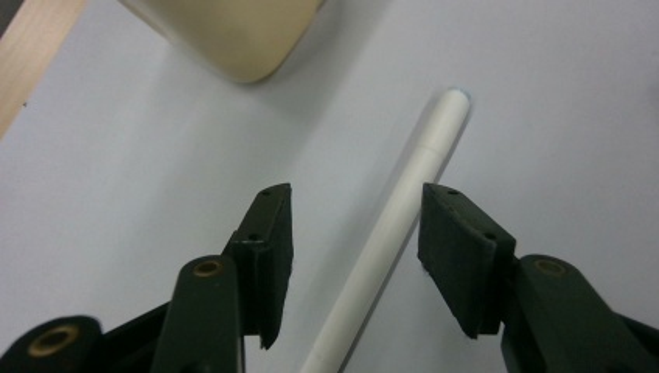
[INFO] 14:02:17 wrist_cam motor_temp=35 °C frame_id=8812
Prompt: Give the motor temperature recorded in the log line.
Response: 35 °C

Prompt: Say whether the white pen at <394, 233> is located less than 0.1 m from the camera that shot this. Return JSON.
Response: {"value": false}

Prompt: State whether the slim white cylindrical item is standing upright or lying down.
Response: Lying down

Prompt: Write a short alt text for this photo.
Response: A slim white stick lies on a pale surface between two dark gripper fingers, with part of a beige object above.

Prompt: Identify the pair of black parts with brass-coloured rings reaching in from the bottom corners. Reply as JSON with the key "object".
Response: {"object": "gripper fingers"}

